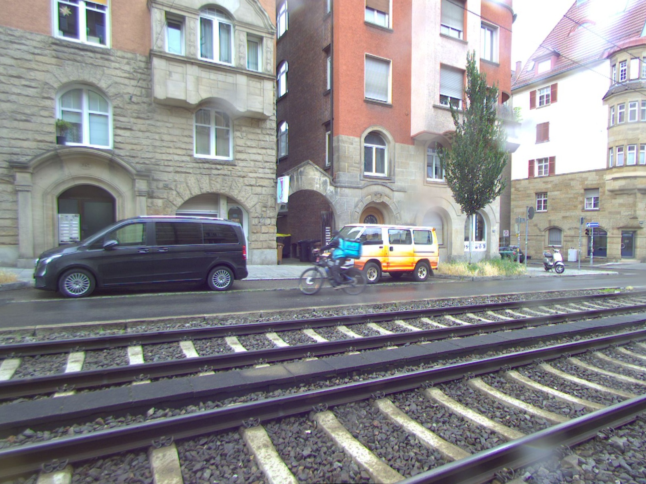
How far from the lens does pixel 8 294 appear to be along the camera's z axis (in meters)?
9.29

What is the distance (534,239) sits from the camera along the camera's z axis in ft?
124

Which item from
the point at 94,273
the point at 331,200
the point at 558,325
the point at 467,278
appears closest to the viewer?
the point at 558,325

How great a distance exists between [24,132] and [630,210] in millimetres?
37947

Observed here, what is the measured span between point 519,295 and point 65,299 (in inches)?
436

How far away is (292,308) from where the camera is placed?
25.3ft

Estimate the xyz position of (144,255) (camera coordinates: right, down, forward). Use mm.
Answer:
(-4311, 330, 9940)

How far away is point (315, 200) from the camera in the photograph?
64.7 ft

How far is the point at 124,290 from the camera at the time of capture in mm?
10236

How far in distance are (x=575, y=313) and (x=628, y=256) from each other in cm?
3012

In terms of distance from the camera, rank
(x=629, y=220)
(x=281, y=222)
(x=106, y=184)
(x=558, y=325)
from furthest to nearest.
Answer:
(x=629, y=220) > (x=281, y=222) > (x=106, y=184) > (x=558, y=325)

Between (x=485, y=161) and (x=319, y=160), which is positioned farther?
(x=319, y=160)

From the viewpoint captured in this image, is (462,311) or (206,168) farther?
(206,168)

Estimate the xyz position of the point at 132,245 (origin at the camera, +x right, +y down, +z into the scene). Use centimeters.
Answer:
(-456, 9, 986)

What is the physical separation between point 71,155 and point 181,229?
229 inches

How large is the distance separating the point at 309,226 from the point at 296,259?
2160 millimetres

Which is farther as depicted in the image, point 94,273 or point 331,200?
point 331,200

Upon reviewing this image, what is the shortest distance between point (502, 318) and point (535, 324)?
27.9 inches

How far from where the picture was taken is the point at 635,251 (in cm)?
3107

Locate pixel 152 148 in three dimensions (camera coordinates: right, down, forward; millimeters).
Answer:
(-5941, -3148, 14369)

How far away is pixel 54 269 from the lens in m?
9.25

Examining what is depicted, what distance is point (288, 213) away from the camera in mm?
22821

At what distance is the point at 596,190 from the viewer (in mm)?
32706
